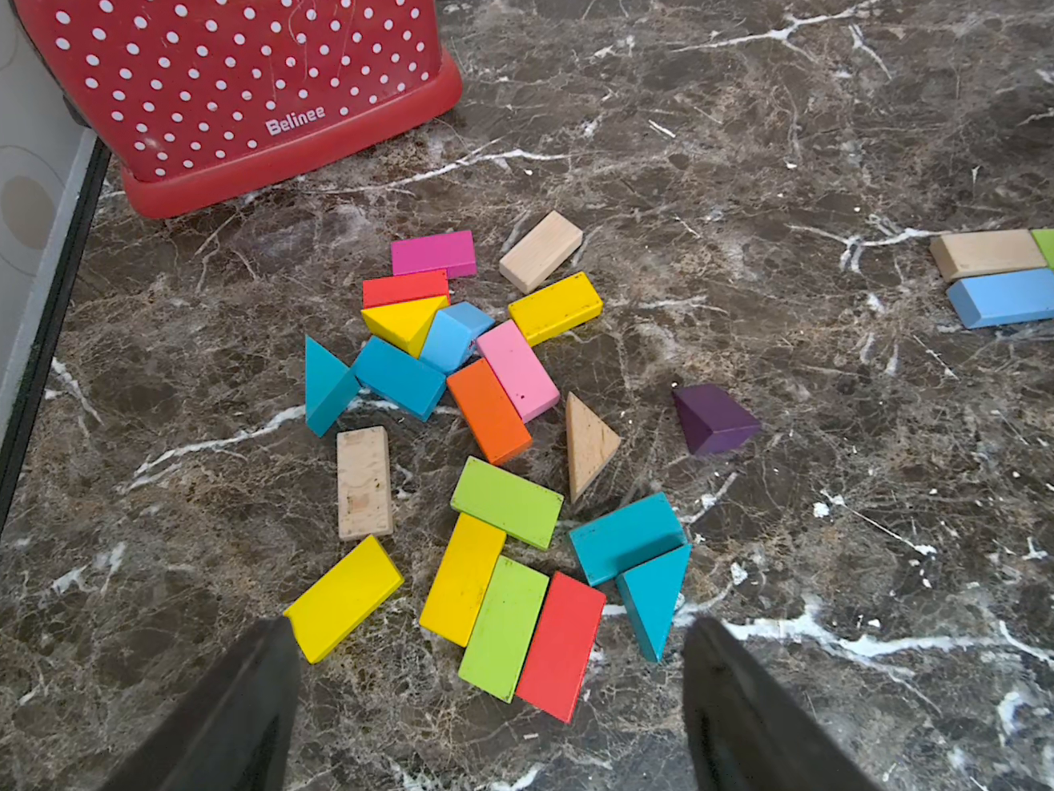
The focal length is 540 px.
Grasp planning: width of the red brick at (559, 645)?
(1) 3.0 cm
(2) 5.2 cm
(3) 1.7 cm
(1)

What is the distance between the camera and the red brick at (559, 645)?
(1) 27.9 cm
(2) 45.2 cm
(1)

